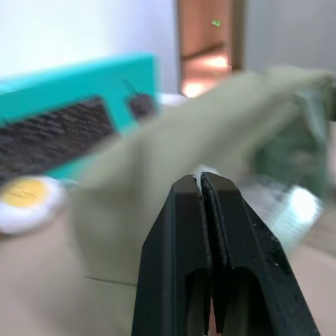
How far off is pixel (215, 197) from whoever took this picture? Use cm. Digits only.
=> 7.6
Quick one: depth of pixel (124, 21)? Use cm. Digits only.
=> 88.2
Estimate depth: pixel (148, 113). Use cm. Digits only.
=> 47.5
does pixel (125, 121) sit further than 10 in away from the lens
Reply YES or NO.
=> YES
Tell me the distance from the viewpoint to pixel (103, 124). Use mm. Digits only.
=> 417
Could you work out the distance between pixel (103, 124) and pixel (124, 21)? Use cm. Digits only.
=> 61.8
